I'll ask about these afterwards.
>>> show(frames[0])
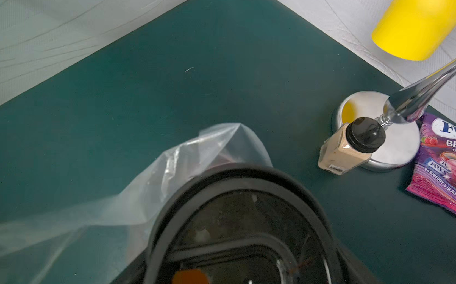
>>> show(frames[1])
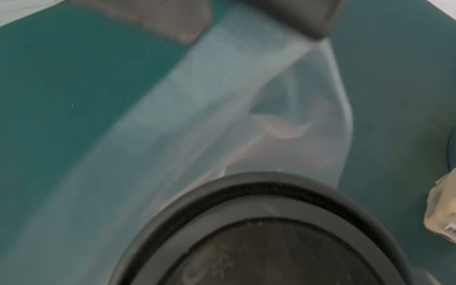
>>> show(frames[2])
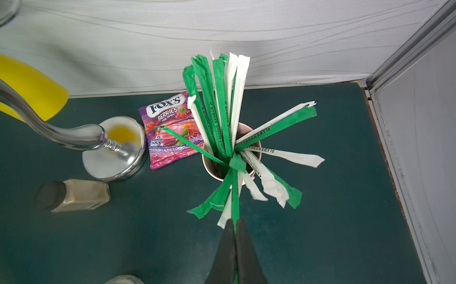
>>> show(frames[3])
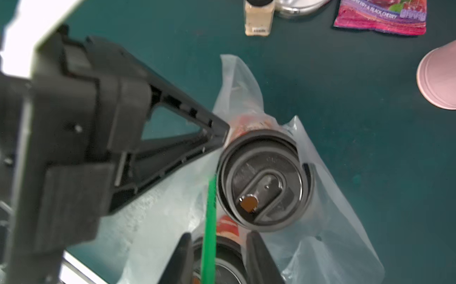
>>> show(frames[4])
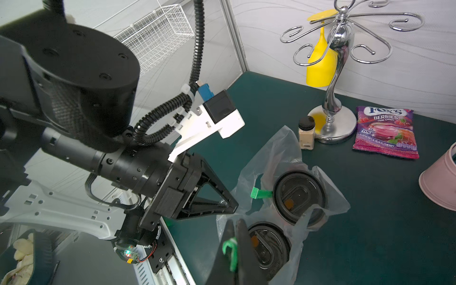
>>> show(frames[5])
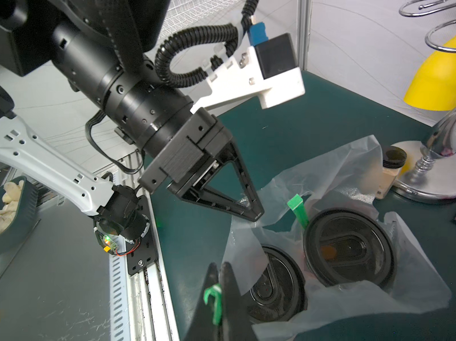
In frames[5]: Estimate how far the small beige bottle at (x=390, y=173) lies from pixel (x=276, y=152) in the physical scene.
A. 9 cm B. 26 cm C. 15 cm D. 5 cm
B

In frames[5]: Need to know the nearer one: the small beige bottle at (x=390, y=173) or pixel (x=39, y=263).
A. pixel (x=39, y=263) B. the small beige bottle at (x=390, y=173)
B

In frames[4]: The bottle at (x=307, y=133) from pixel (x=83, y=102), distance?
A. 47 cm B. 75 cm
A

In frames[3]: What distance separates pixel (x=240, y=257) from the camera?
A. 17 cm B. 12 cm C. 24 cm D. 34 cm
C

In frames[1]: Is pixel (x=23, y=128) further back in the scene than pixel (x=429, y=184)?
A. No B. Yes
B

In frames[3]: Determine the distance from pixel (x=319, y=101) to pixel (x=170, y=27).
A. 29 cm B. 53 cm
A

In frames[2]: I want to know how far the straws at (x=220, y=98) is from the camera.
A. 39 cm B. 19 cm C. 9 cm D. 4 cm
B

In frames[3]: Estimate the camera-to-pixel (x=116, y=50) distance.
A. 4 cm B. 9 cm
B

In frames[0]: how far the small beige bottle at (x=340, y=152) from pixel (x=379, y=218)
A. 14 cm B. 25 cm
A

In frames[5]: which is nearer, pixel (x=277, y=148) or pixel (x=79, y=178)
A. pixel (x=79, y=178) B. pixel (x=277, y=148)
A

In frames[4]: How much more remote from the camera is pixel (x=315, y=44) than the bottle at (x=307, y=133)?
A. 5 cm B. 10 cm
B

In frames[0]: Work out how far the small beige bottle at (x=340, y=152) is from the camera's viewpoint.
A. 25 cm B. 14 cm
A

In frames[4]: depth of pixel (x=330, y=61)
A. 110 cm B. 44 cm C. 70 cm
B

